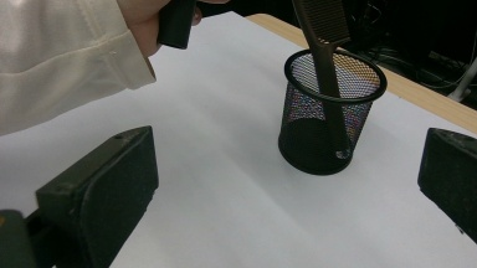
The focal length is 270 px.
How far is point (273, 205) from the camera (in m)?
0.25
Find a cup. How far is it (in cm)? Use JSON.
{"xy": [328, 119], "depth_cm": 22.6}
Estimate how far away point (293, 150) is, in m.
0.27
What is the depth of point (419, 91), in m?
0.43
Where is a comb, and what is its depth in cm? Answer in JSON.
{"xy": [323, 26], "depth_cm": 24.5}
